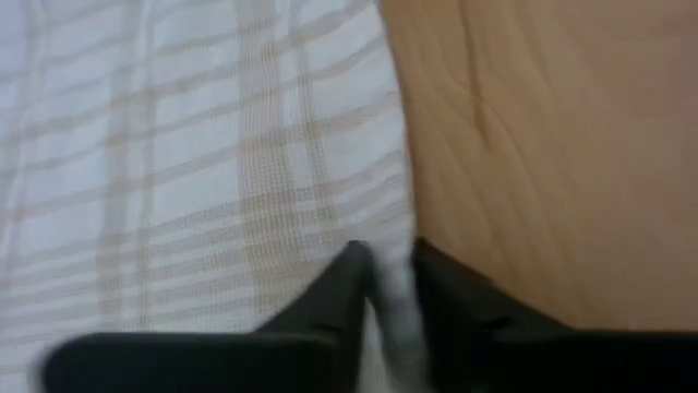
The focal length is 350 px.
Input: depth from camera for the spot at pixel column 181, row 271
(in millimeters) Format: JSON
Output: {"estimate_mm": 104}
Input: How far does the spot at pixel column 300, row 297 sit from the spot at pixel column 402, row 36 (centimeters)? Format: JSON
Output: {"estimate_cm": 7.9}
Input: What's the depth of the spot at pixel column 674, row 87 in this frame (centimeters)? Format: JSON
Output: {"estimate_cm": 8.9}
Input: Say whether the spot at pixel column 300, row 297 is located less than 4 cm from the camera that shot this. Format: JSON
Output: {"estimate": false}
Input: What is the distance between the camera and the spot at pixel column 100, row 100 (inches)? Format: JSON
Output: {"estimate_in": 5.0}
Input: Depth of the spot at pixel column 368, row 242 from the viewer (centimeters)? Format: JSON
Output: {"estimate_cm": 9.3}
